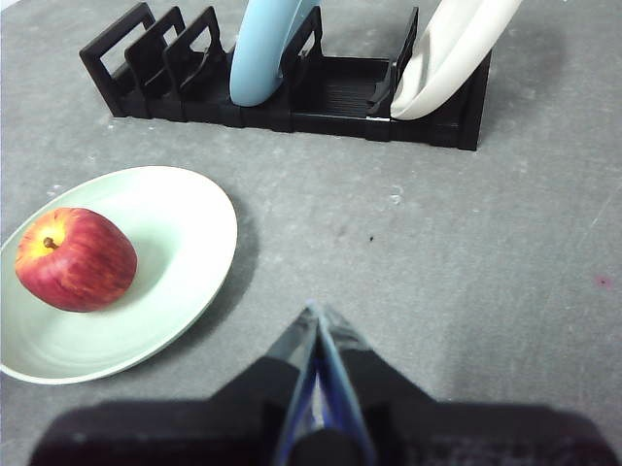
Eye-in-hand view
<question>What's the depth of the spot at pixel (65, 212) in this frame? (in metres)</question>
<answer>0.301 m</answer>
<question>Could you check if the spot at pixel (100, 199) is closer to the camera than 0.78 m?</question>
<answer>yes</answer>
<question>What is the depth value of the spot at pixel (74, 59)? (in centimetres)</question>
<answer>61.3 cm</answer>
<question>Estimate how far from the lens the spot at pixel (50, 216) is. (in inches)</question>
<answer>11.8 in</answer>
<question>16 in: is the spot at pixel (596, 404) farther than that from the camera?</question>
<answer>no</answer>
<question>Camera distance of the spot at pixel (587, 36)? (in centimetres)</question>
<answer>47.7 cm</answer>
